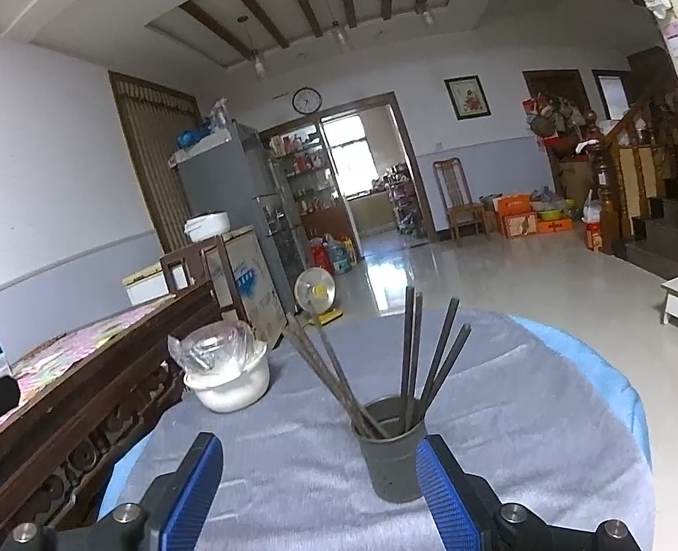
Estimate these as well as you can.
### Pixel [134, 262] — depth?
2.21 metres

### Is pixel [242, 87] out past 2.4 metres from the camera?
yes

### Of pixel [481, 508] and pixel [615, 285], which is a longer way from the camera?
pixel [615, 285]

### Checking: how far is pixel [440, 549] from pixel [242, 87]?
5.03 metres

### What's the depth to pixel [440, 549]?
0.27 metres

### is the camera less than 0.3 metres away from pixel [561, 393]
no

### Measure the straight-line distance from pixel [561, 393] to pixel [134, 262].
2.43 metres

